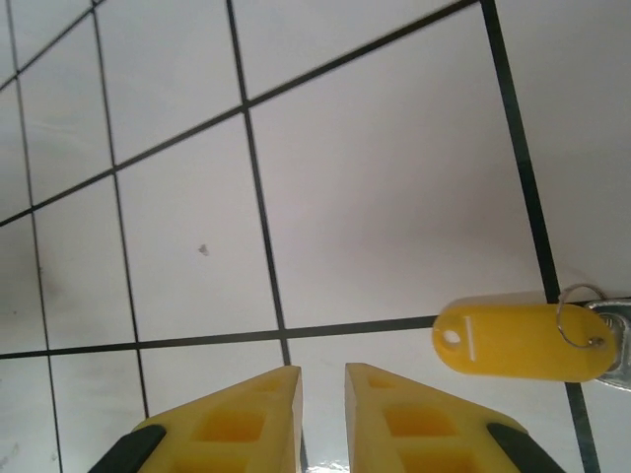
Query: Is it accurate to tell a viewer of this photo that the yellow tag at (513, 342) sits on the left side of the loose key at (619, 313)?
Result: Yes
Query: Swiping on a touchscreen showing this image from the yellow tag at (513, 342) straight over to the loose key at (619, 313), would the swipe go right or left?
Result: Right
